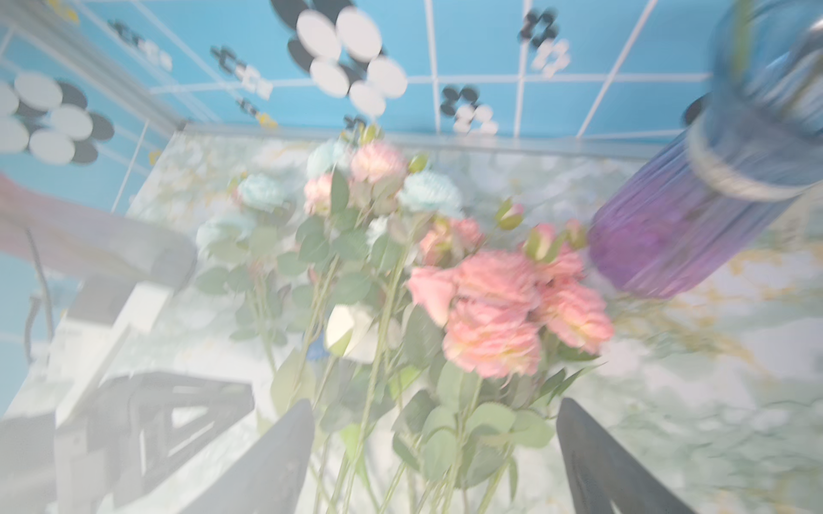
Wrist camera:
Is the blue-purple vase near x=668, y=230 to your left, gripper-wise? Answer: No
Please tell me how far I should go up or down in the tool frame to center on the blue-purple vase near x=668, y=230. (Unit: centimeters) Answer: 0.6 cm up
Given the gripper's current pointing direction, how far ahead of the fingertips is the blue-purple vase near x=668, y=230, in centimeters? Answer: About 13.5 cm
